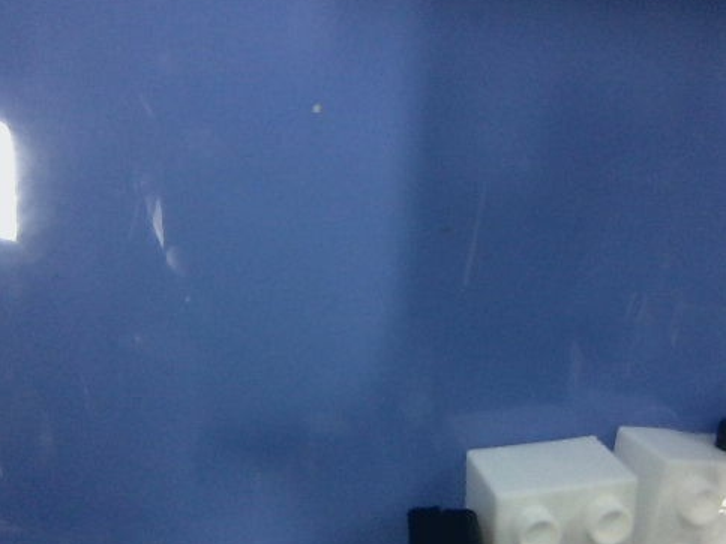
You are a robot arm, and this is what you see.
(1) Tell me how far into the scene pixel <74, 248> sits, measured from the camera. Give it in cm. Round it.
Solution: 13
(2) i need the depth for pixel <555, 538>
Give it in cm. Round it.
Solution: 14
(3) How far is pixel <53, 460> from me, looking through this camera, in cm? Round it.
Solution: 14
